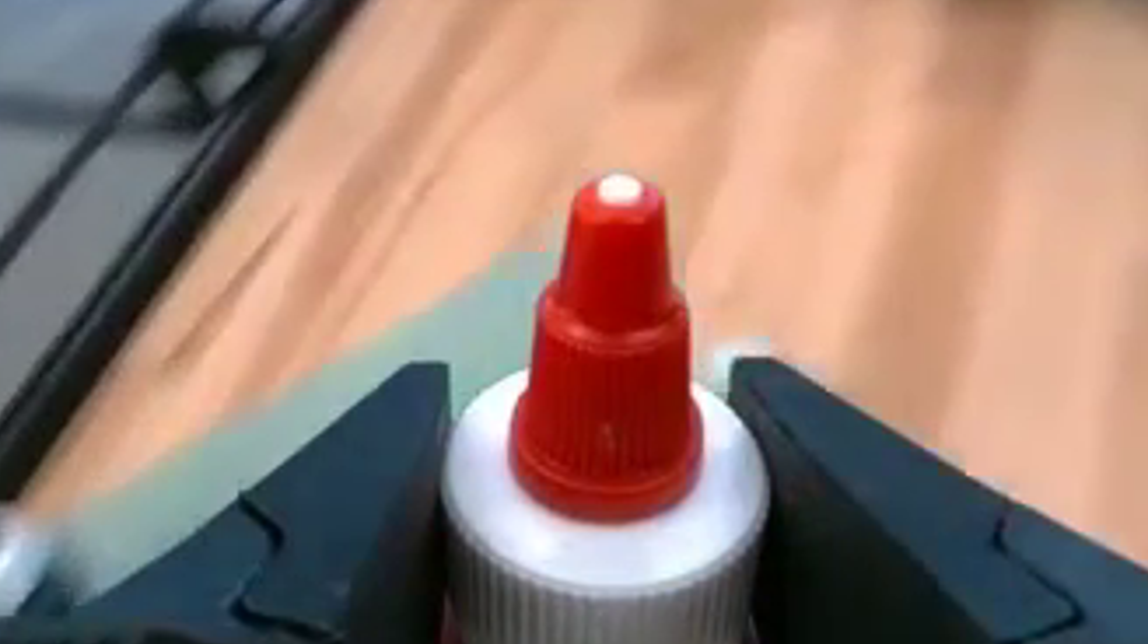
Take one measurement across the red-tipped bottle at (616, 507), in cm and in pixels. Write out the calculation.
Actual size ≈ 2.5 cm
Edge pixels: (446, 507), (764, 507)
Size in pixels = 764 - 446 = 318 px
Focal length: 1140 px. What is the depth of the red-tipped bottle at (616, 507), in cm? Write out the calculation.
Distance = focal length · actual size / size in pixels = 1140 · 2.5 / 318 = 9.0 cm
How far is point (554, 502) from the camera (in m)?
0.087
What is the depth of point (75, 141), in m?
2.236
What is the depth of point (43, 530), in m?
0.472
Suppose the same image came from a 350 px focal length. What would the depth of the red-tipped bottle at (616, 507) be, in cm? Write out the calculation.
Distance = focal length · actual size / size in pixels = 350 · 2.5 / 318 = 2.8 cm
